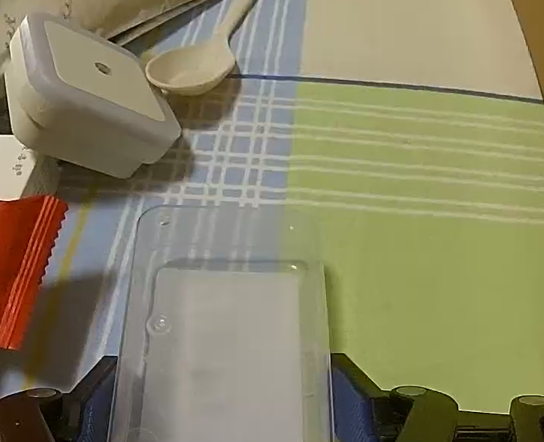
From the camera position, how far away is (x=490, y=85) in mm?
256

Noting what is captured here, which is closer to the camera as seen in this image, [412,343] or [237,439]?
[237,439]

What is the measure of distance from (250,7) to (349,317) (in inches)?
7.34

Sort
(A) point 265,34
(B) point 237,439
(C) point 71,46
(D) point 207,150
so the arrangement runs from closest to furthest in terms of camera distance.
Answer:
(B) point 237,439
(C) point 71,46
(D) point 207,150
(A) point 265,34

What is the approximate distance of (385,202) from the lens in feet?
0.70

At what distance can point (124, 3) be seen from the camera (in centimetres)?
25.0

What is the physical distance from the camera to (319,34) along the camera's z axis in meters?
0.28

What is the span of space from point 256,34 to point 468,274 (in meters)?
0.16

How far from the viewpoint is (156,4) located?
0.26 metres

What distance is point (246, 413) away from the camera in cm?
13.2

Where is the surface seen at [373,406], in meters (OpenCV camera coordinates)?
(0.020, 0.035, 0.101)

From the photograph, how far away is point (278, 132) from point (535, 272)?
118mm

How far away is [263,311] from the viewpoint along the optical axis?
147mm

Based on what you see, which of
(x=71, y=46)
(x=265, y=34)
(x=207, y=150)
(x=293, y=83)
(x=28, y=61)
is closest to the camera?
(x=28, y=61)

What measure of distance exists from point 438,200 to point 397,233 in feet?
0.08

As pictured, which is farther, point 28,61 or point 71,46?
point 71,46

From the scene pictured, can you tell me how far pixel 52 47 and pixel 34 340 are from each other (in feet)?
0.35

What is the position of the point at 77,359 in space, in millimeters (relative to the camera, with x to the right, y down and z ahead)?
(-63, 45, 172)

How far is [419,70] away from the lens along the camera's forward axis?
262mm

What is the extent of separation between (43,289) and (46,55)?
8.4cm

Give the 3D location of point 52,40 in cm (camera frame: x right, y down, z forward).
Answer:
(-8.1, -6.9, 19.3)

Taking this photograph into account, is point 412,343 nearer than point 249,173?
Yes

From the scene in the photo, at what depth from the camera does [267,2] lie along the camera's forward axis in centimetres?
29.5
